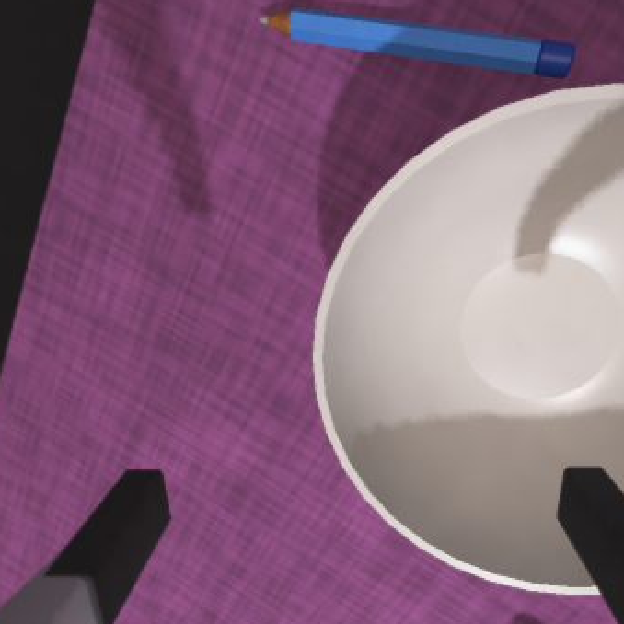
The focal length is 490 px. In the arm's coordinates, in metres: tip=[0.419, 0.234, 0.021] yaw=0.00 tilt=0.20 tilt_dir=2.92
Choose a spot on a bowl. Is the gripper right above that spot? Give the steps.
Bowl: pixel (597, 330)
Spot straight below the gripper: (394, 397)
Offset right in the picture ≈ 0.074 m
Offset up in the picture ≈ 0.025 m
Picture right, in the arm's axes = (cos(yaw), sin(yaw)) = (cos(0.00), sin(0.00)) = (1.000, 0.000)
Picture up, in the arm's axes = (-sin(yaw), cos(yaw)) = (0.000, 1.000)
Move = offset right * picture right + offset up * picture up = 0.074 * (1.000, 0.000) + 0.025 * (0.000, 1.000) = (0.074, 0.025) m
New position = tip + move = (0.419, 0.234) + (0.074, 0.025) = (0.493, 0.259) m
Distance to move = sqrt(0.074^2 + 0.025^2) = 0.078 m
Lined up (within 0.02 m)? 0.078 >= 0.02, so no
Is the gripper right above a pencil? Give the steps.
Pencil: pixel (426, 41)
Spot straight below the gripper: (394, 397)
Offset right in the picture ≈ 0.007 m
Offset up in the picture ≈ 0.125 m
Picture right, in the arm's axes = (cos(yaw), sin(yaw)) = (cos(0.00), sin(0.00)) = (1.000, 0.000)
Picture up, in the arm's axes = (-sin(yaw), cos(yaw)) = (0.000, 1.000)
Move = offset right * picture right + offset up * picture up = 0.007 * (1.000, 0.000) + 0.125 * (0.000, 1.000) = (0.007, 0.125) m
New position = tip + move = (0.419, 0.234) + (0.007, 0.125) = (0.426, 0.359) m
Distance to move = sqrt(0.007^2 + 0.125^2) = 0.125 m
Lined up (within 0.02 m)? 0.125 >= 0.02, so no
